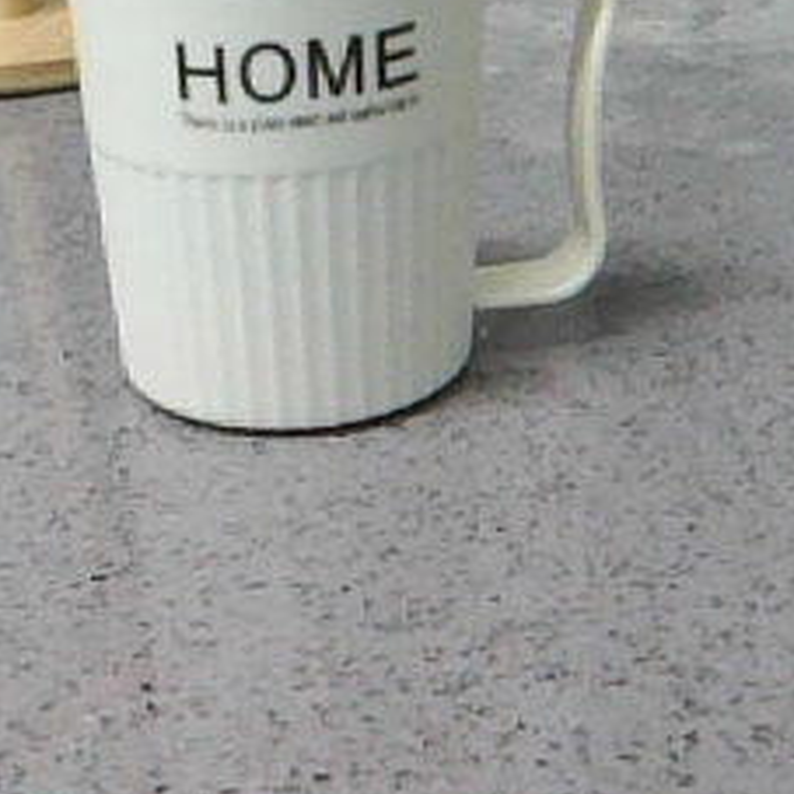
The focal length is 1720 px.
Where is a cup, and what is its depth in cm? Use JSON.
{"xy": [278, 15], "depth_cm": 29.9}
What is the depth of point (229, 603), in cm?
29.3
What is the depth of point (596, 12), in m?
0.34
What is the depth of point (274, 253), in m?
0.32
